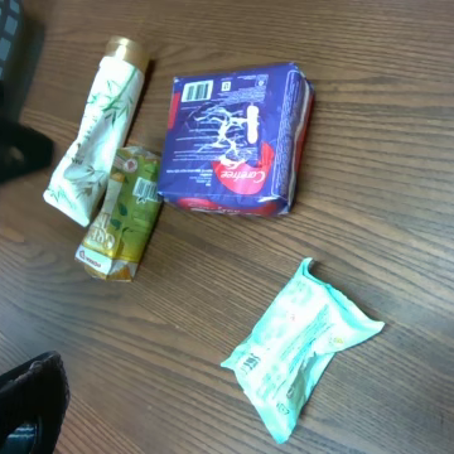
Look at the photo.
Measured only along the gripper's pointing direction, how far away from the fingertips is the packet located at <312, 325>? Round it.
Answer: 0.18 metres
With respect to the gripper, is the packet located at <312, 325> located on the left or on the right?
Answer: right
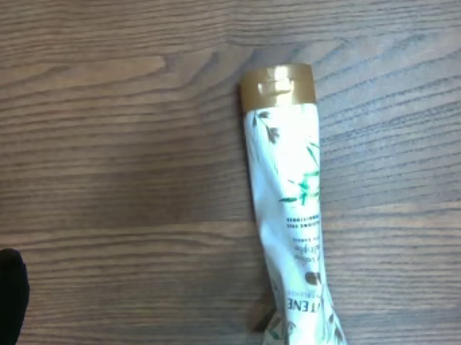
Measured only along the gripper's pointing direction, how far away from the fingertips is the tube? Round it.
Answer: 0.10 metres
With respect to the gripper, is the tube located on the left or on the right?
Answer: right
